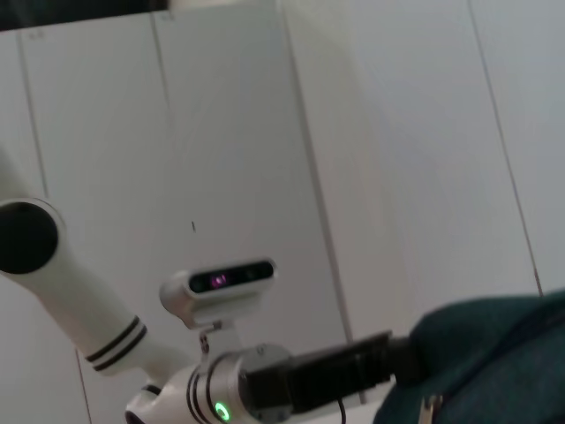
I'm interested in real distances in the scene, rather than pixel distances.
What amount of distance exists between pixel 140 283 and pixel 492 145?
1.010 m

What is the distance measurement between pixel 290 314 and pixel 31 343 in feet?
2.252

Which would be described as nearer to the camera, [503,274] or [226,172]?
[503,274]

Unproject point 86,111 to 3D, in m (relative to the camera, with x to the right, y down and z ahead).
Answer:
(-0.554, -0.281, 1.482)

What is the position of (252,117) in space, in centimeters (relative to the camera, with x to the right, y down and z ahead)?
(-10.5, -27.7, 153.9)

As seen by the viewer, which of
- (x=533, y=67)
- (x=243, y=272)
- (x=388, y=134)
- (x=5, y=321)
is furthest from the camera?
(x=5, y=321)

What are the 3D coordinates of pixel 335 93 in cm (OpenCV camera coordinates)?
(11.2, -29.2, 129.3)

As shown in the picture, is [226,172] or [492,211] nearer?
[492,211]

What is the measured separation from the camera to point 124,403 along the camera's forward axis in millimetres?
1427

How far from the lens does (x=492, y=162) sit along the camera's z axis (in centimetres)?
78.6

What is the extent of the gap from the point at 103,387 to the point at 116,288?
260mm

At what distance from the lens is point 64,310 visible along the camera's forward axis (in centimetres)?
49.9

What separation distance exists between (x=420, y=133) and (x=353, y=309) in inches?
25.76

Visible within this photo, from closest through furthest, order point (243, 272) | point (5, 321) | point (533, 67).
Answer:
point (243, 272)
point (533, 67)
point (5, 321)

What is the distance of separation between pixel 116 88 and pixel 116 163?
0.695ft

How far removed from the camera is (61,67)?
1.486 m

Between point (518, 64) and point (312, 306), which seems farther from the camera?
point (312, 306)

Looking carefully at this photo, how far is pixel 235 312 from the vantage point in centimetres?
49.0

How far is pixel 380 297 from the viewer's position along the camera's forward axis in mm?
1265

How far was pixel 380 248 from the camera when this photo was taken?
1.203 metres

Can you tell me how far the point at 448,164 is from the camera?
886mm

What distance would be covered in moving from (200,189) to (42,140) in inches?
17.32

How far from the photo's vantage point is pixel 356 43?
1.103 metres
